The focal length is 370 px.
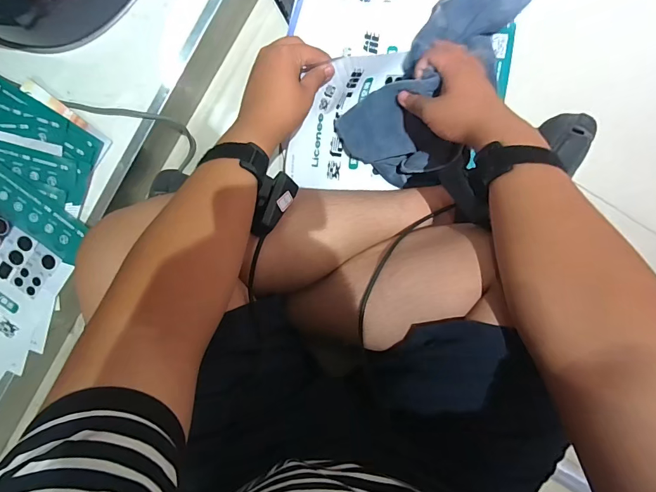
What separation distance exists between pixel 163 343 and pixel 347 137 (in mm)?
373

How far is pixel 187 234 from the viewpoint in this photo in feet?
1.011

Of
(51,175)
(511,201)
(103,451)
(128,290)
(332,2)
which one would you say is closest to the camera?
(103,451)

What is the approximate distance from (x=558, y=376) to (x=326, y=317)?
0.236m

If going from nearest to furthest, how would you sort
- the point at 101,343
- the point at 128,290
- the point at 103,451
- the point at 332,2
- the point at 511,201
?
1. the point at 103,451
2. the point at 101,343
3. the point at 128,290
4. the point at 511,201
5. the point at 332,2

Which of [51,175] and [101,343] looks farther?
[51,175]

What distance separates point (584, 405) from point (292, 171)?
40.3 cm

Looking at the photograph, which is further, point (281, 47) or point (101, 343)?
point (281, 47)

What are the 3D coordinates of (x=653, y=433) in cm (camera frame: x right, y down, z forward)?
(19.8, 11.6, 24.9)

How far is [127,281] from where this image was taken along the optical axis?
11.07 inches

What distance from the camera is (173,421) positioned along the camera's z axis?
24.6 centimetres

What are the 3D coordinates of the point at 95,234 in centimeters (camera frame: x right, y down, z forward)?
(-24.4, -1.2, 36.5)

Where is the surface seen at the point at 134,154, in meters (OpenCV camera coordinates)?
(-0.263, -0.125, 0.480)

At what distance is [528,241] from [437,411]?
8.11 inches

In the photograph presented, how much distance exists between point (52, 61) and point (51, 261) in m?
0.263

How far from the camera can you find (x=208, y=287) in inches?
12.29

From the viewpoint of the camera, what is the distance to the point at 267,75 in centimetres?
39.0

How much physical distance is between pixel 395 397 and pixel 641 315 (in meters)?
0.244

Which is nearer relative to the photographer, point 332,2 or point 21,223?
point 21,223

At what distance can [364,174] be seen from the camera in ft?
1.906

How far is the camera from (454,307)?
405mm

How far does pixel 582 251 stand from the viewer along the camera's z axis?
1.051ft

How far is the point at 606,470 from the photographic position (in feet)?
0.856
